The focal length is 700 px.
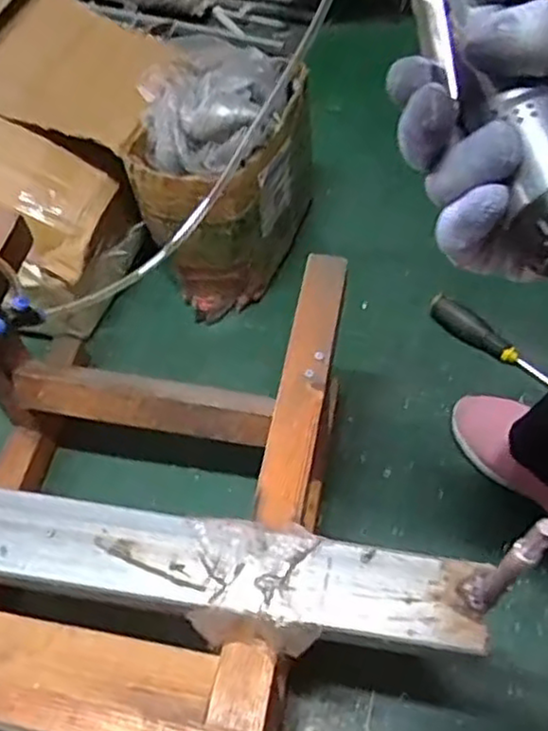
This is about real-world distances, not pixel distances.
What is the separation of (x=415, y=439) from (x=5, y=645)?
19.25 inches

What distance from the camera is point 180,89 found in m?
0.801

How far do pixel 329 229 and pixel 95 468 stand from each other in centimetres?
46.1

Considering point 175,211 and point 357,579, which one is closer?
point 357,579

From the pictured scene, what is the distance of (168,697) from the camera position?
44.5 cm

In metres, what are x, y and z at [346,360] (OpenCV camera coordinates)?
(0.091, -0.006, 0.849)

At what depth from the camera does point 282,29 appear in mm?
1173

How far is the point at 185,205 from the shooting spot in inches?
30.58

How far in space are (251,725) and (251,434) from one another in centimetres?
29.1

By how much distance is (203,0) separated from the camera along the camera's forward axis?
115.6 centimetres

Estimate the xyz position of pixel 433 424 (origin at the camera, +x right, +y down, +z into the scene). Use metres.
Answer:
(0.190, 0.070, 0.815)

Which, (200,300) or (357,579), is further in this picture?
(200,300)

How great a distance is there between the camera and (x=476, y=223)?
0.896 ft

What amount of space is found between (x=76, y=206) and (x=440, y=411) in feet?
1.576

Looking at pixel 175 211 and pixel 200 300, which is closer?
pixel 175 211

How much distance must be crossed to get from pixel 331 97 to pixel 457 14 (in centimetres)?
75.5

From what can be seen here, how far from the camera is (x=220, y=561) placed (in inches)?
17.71

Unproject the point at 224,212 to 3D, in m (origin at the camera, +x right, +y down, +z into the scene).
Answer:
(-0.051, -0.167, 0.775)

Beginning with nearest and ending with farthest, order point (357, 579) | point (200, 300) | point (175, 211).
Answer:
point (357, 579) < point (175, 211) < point (200, 300)

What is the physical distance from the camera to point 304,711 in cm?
67.9

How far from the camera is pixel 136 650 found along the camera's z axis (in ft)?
1.519

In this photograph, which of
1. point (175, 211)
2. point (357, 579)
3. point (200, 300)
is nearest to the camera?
point (357, 579)

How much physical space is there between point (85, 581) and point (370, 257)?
674 millimetres
